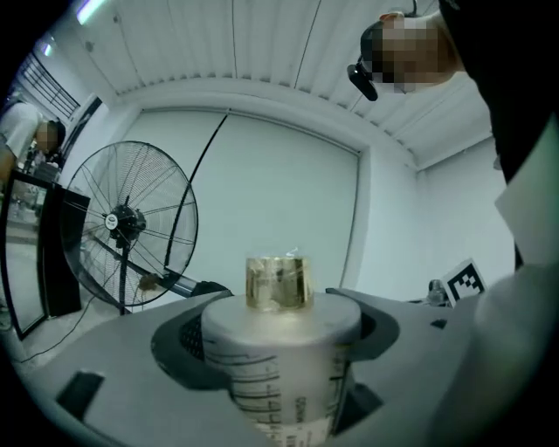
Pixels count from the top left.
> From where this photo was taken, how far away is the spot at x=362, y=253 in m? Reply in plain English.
By my estimate, the spot at x=362, y=253 is 1.1 metres from the camera.
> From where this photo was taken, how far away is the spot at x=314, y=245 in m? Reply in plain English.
By my estimate, the spot at x=314, y=245 is 1.3 metres from the camera.
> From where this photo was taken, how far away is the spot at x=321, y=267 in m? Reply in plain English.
By my estimate, the spot at x=321, y=267 is 1.2 metres from the camera.
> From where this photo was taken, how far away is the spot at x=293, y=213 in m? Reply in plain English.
By my estimate, the spot at x=293, y=213 is 1.3 metres from the camera.
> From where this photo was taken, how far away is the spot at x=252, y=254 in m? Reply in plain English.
By my estimate, the spot at x=252, y=254 is 1.2 metres from the camera.
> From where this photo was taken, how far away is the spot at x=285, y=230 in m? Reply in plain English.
By my estimate, the spot at x=285, y=230 is 1.2 metres from the camera.
